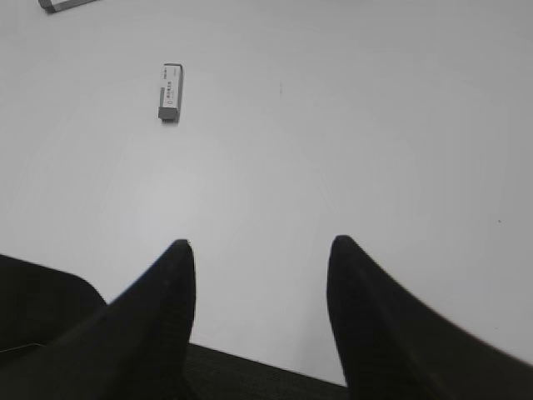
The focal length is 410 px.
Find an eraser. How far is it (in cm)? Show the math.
Location: (172, 71)
Edges: (160, 91), (181, 92)
Size in the image = sqrt((181 - 160)**2 + (92 - 91)**2) = 21 px
Physical size ~ 1.8 cm
Distance from the camera = focal length * physical size / size in the image = 410 * 1.8 / 21 = 35.1 cm
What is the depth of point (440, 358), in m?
0.065
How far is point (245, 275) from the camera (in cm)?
31.3
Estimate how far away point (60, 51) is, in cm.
38.1
